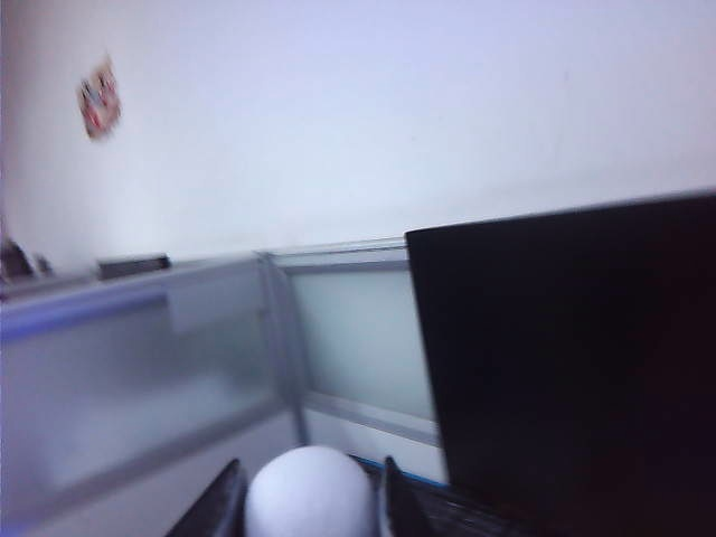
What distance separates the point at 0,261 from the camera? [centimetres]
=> 200.8
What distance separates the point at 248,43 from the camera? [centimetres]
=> 102.6
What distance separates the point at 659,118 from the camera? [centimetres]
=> 51.4
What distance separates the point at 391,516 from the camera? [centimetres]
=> 8.0
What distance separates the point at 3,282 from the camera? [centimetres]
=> 191.4
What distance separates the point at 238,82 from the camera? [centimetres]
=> 107.5
